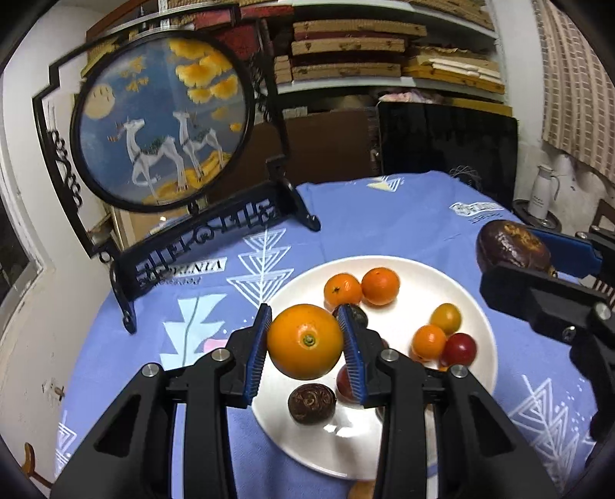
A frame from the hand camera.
lens-to-black carved stand seen at (161, 127) distance	10 in
3D distance between the black carved stand seen at (161, 127) and the blue patterned tablecloth seen at (384, 214)	17 in
the spot at pixel (359, 215) range from camera	18 in
the blue patterned tablecloth seen at (384, 214) camera distance	17 in
sensor-to-white plate seen at (471, 304) distance	8 in
sensor-to-spot at pixel (386, 369) distance	3 in
the spot at pixel (356, 67) camera distance	32 in
